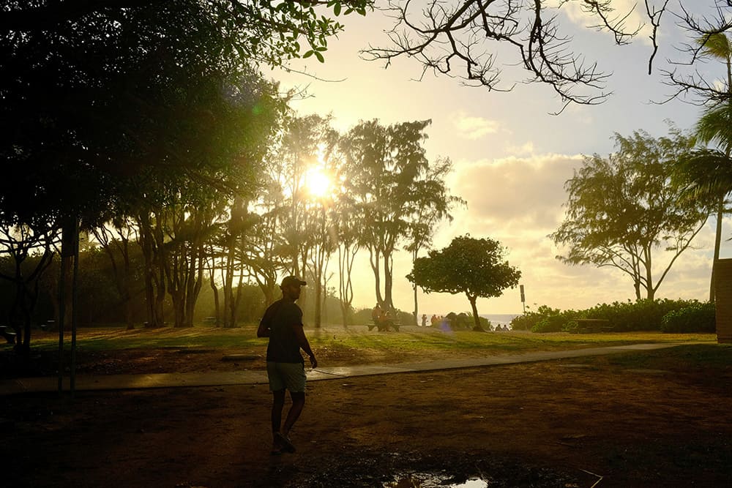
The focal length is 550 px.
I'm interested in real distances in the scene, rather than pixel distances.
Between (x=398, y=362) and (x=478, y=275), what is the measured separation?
21154mm

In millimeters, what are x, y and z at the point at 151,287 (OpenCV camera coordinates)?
(-12590, 2583, 32500)

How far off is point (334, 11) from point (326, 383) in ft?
23.7

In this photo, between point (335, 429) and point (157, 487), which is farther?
point (335, 429)

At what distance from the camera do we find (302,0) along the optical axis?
233 inches

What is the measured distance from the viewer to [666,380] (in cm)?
1093

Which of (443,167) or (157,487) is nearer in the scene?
(157,487)

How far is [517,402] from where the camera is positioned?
8.62 metres

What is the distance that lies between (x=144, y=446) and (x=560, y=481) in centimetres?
420

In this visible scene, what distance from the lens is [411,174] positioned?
4266 centimetres

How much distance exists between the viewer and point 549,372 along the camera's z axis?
1249cm

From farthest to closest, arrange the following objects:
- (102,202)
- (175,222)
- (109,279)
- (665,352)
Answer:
(109,279)
(175,222)
(665,352)
(102,202)

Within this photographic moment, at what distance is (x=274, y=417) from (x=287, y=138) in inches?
1104

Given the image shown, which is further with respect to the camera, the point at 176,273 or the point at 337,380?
the point at 176,273

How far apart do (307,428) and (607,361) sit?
1022cm

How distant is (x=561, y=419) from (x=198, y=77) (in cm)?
898

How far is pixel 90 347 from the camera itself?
17797mm

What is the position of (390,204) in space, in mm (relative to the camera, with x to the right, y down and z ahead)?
(1897, -3057, 42750)

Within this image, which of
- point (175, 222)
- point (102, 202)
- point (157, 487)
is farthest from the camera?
point (175, 222)

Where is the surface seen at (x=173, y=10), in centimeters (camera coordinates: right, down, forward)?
(-348, -422, 998)

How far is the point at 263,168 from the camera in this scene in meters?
14.4

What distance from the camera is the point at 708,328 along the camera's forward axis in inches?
1080

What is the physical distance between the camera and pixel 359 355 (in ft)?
52.6
